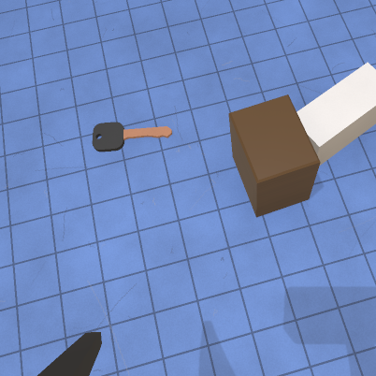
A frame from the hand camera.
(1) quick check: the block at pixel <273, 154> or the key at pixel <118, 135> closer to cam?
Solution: block
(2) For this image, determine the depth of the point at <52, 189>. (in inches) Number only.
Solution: 12.0
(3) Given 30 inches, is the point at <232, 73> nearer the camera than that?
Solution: yes
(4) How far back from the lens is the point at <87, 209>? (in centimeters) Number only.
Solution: 29.6
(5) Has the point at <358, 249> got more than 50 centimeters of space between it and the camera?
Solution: no
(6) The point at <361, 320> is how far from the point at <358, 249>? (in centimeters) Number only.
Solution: 4.2
